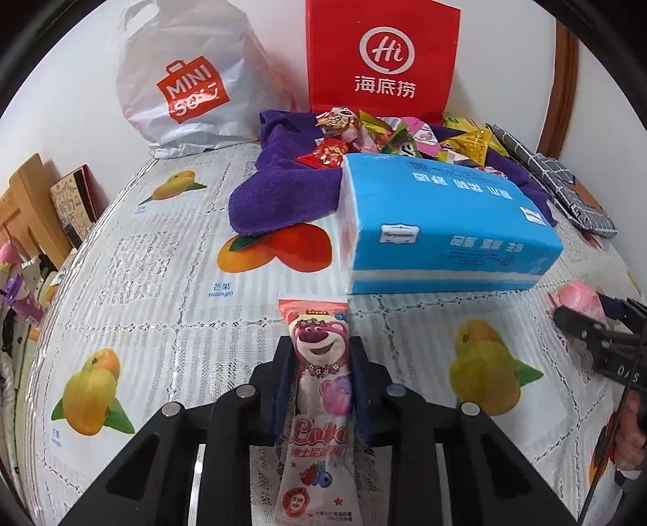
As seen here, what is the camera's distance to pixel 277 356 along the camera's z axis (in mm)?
98

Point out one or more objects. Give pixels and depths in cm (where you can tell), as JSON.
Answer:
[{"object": "blue tissue pack", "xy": [441, 223], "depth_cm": 10.9}, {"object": "red paper bag", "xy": [382, 57]}, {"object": "long pink bear-print candy packet", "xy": [320, 389], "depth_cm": 9.5}, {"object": "white Miniso bag", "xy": [190, 77]}]

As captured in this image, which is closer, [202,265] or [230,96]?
[202,265]

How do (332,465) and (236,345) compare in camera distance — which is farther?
(236,345)

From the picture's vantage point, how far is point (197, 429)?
0.064 metres

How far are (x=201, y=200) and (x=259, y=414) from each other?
0.713 feet

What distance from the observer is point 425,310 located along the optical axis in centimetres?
14.3

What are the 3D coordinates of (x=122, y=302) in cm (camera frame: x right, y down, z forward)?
(-14.7, 1.6, 14.2)

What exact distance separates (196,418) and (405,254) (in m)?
0.116

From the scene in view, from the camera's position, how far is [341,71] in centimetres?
26.6

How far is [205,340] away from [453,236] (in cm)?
14.4

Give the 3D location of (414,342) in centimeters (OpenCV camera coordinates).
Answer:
(5.3, 3.4, 12.9)

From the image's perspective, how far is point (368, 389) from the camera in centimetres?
8.1

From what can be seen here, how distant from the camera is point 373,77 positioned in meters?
0.273

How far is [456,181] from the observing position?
131 millimetres

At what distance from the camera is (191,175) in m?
0.260

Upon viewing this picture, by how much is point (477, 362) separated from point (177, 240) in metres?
0.236

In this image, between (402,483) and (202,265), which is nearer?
(402,483)
